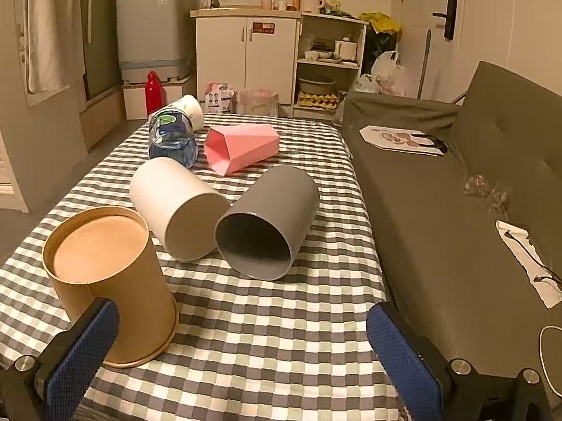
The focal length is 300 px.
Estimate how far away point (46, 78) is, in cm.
107.3
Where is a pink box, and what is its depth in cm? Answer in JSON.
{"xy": [232, 149], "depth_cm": 38.1}
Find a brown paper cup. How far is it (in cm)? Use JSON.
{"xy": [100, 251], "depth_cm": 17.0}
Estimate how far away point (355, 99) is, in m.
1.14
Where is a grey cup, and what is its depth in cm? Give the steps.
Location: (261, 233)
Edge pixels: (239, 271), (297, 168)
Size in the image = √((297 − 239)² + (271 − 168)²) = 118 px
Physical size ≈ 11.4 cm
Distance = focal length × physical size / size in the image = 300 × 11.4 / 118 = 29.0 cm
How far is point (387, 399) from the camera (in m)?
0.16
